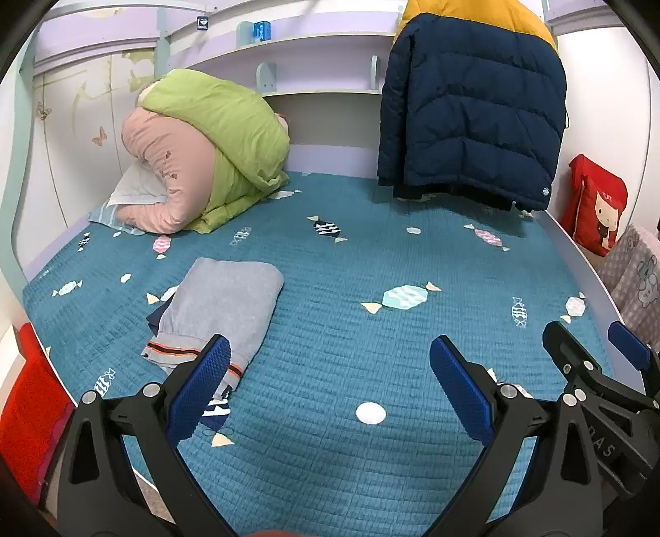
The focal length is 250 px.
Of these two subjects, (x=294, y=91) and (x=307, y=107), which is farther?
(x=307, y=107)

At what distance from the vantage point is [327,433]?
29.9 cm

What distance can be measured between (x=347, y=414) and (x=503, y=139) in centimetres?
77.0

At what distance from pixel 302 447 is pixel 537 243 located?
91.2 centimetres

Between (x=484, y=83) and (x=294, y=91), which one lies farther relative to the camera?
(x=294, y=91)

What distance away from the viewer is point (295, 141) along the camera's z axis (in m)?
1.06

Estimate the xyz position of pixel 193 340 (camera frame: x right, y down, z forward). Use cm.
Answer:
(-23.9, 13.0, 38.4)

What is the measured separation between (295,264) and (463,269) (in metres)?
0.42

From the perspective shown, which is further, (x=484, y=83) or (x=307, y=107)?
(x=307, y=107)

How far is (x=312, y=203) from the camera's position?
872 millimetres

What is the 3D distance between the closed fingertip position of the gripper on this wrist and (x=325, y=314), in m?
0.35

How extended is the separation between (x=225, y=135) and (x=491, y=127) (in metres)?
0.79

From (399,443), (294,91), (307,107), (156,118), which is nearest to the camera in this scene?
(399,443)

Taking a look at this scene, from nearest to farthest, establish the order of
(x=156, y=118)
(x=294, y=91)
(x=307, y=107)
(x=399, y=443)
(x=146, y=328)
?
(x=399, y=443) → (x=146, y=328) → (x=156, y=118) → (x=294, y=91) → (x=307, y=107)

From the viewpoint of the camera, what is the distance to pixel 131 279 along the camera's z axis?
54.5cm

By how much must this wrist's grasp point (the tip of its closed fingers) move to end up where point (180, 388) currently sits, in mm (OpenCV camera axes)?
(-51, 7, -62)

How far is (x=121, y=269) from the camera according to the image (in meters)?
0.58

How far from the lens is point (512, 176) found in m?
0.56

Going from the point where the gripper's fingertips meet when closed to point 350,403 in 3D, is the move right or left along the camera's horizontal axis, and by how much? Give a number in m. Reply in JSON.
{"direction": "right", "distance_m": 0.030}

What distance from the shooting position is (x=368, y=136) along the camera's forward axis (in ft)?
3.14

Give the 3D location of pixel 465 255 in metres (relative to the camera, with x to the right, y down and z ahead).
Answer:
(0.372, -0.030, 0.623)

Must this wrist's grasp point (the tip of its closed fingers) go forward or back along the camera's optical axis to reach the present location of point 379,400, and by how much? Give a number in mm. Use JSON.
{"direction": "forward", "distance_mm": 208}

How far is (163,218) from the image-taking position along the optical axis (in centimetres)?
66.1

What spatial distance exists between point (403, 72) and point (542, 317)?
2.290ft

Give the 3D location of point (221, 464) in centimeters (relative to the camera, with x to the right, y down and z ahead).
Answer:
(-15.1, 27.6, 24.8)

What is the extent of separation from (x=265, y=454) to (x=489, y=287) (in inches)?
22.61

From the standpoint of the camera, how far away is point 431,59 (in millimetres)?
458
